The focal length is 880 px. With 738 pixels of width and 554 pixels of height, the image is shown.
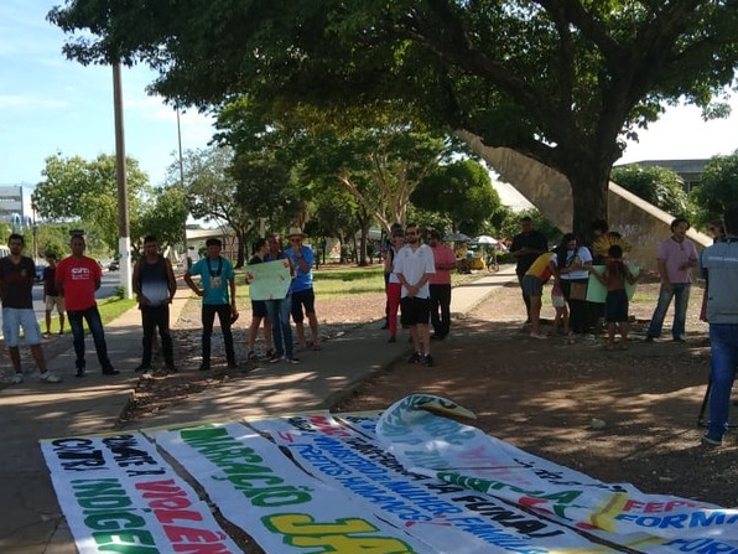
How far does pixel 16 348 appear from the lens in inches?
381

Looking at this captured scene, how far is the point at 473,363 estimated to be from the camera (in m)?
10.7

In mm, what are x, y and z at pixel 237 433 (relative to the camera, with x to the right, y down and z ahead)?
(-1023, 1210, 6789)

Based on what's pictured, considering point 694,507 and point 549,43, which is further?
point 549,43

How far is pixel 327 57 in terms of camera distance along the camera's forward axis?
12.3 metres

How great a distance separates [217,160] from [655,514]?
51.5 m

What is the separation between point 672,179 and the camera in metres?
33.2

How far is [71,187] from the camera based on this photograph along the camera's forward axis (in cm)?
5880

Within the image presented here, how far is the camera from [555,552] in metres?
4.27

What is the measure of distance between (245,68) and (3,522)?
6.63 metres

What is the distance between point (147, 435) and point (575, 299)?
7554 mm

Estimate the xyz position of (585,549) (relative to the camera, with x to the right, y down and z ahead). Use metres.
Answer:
(1.01, 1.29, 4.31)

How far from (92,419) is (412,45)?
29.6ft

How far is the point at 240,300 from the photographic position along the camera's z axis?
23.8 metres

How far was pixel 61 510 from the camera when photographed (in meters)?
4.93

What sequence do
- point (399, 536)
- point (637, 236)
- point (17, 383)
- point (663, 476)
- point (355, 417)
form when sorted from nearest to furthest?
point (399, 536), point (663, 476), point (355, 417), point (17, 383), point (637, 236)

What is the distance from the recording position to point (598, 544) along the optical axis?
174 inches

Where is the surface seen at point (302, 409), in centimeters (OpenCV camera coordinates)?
(-58, 116, 775)

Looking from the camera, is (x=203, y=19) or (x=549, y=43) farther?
(x=549, y=43)

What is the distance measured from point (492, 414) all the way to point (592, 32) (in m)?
7.21

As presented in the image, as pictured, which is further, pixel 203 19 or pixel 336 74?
pixel 336 74

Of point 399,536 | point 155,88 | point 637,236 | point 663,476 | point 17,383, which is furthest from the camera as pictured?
point 637,236

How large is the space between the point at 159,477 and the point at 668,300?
8303mm
